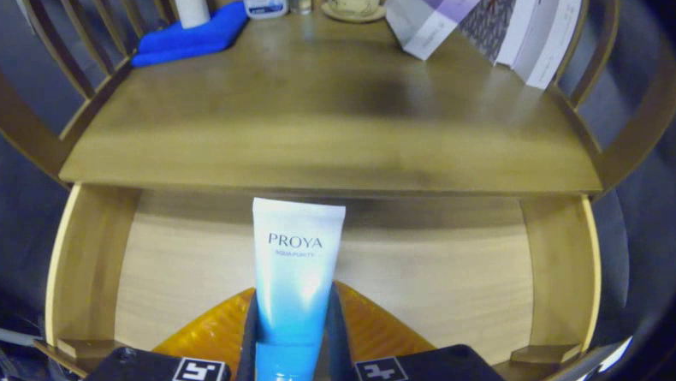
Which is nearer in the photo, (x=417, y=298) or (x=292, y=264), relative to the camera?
(x=292, y=264)

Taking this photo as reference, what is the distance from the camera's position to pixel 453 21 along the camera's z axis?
20.3 cm

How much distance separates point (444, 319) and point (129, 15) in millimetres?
567

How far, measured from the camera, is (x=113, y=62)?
0.213 metres

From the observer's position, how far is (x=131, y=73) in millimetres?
247

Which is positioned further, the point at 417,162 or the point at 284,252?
the point at 417,162

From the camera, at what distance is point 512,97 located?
0.234 metres

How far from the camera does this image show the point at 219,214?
0.940 ft

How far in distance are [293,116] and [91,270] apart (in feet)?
0.871

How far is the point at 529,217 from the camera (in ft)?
0.935

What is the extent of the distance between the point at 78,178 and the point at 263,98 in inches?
7.63

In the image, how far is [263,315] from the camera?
4.59 inches

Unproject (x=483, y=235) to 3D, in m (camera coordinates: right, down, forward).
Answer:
(0.172, 0.061, 0.287)

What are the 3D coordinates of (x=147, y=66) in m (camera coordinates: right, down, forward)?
(-0.237, -0.184, 0.253)

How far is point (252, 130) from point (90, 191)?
0.602ft

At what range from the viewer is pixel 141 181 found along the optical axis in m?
0.167

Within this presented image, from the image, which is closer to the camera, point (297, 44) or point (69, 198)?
point (69, 198)
